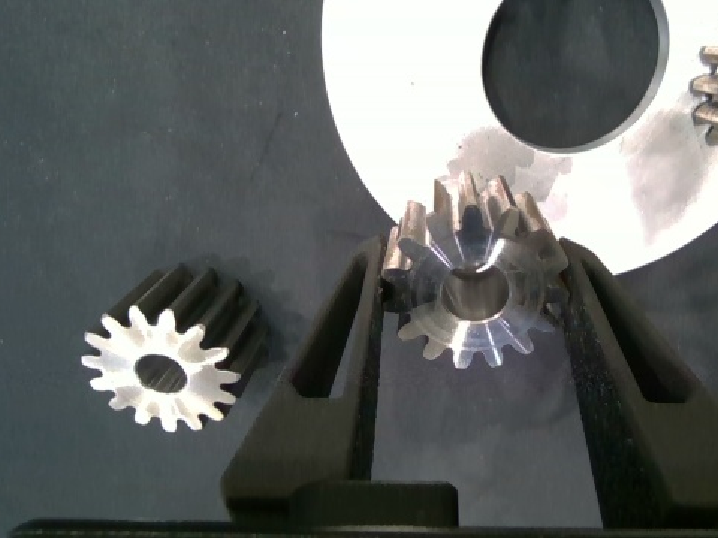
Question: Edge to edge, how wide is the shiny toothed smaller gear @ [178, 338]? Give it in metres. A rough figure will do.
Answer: 0.04 metres

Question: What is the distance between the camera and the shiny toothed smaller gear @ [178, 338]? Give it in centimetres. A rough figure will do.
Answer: 15 centimetres

